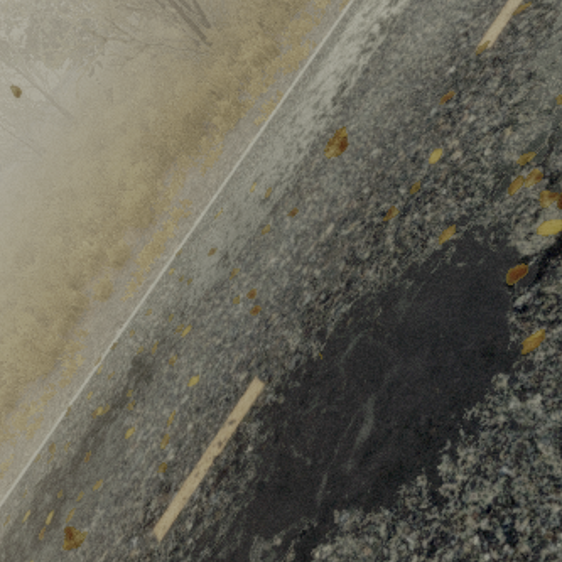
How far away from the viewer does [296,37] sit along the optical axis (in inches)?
375

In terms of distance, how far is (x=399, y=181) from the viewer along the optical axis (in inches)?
184

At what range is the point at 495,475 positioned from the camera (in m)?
2.67

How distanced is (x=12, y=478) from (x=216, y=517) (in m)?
5.23

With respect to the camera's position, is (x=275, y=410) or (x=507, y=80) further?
(x=507, y=80)

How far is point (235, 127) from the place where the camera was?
9371 mm

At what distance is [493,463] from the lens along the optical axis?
271cm

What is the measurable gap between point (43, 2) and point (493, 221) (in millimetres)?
22165

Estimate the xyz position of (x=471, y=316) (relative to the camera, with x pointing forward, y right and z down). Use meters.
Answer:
(3.34, 1.19, 0.23)

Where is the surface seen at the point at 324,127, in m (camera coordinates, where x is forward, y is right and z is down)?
(6.35, 0.51, -1.71)

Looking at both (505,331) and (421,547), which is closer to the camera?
(421,547)

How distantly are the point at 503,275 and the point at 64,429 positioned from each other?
228 inches

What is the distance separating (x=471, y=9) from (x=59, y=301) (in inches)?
294

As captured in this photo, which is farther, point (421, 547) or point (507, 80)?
point (507, 80)

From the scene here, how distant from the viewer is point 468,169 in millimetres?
4146

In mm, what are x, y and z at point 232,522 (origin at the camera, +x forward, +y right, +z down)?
(3711, -349, 1735)

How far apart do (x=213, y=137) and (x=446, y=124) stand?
5.81 m

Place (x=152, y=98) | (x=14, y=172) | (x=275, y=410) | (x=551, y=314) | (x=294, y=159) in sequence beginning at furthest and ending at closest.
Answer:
1. (x=14, y=172)
2. (x=152, y=98)
3. (x=294, y=159)
4. (x=275, y=410)
5. (x=551, y=314)

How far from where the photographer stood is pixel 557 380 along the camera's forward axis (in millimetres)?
2743

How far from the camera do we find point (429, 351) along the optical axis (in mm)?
3397

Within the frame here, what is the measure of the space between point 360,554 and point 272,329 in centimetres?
219

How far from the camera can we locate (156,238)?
8676 mm

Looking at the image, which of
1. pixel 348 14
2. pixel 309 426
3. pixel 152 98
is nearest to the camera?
pixel 309 426
